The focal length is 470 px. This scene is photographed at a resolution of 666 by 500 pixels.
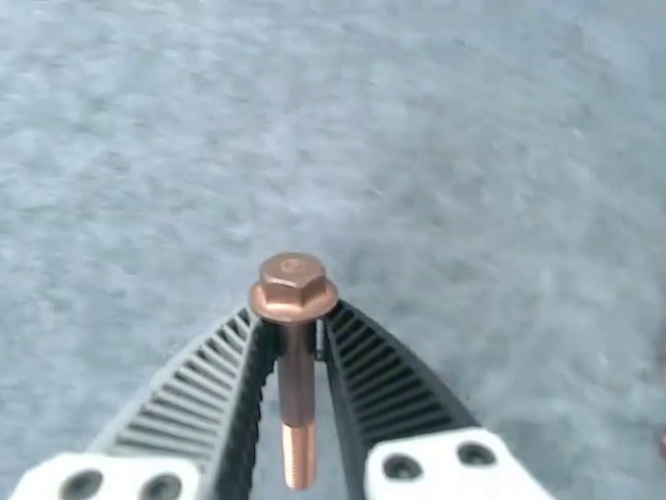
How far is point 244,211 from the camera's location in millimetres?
182

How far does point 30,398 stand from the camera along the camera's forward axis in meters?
0.155

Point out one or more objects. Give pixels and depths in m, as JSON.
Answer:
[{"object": "copper bolt", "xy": [297, 418], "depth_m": 0.129}]

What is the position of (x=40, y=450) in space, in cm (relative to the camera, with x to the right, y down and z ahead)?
(-9.2, 6.5, 15.2)

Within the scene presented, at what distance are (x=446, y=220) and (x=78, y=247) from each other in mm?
141

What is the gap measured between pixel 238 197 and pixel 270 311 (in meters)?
0.082

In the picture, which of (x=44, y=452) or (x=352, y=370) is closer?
(x=352, y=370)

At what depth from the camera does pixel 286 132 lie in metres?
0.193

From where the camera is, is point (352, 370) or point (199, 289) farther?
point (199, 289)

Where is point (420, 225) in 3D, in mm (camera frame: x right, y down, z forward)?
(39, -10, 193)

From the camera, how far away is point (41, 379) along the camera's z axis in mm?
157

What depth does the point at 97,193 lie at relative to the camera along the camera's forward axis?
0.572 ft

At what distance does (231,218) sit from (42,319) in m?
0.073

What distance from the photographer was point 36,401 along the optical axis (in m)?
0.156

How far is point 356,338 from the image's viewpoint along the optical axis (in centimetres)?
10.7

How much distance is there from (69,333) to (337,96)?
0.453 feet

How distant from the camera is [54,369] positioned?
0.159m
